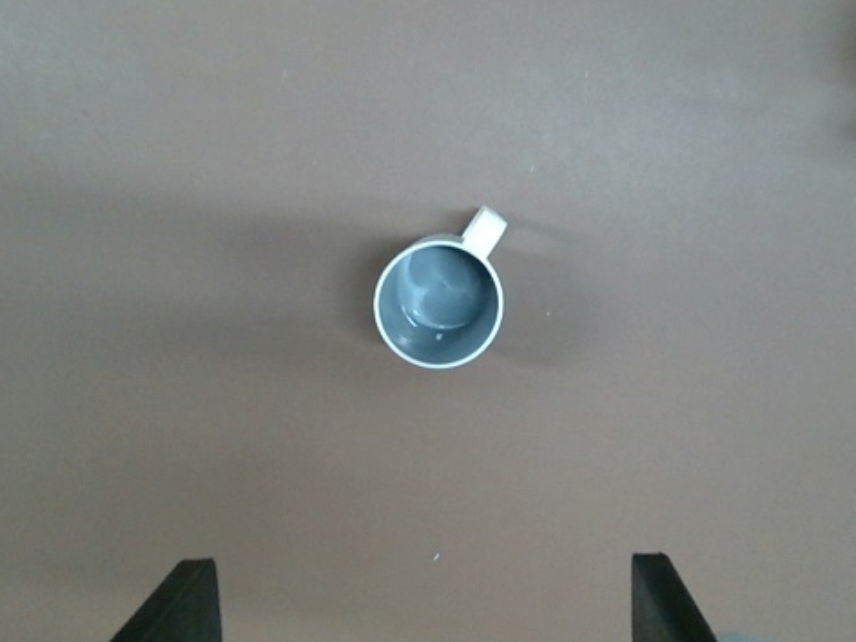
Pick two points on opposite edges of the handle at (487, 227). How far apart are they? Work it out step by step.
Physical size ≈ 3.3 cm
Endpoints: (471, 251), (497, 213)
Size in pixels = √((497 - 471)² + (251 - 213)²) = 46 px
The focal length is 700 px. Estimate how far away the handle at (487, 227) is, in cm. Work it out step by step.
Depth = focal length · physical size / size in pixels = 700 · 3.3 / 46 = 50.2 cm
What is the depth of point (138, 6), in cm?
49.4
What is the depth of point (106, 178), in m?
0.517
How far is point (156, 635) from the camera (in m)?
0.119
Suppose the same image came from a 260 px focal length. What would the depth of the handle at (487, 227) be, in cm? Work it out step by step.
Depth = focal length · physical size / size in pixels = 260 · 3.3 / 46 = 18.7 cm
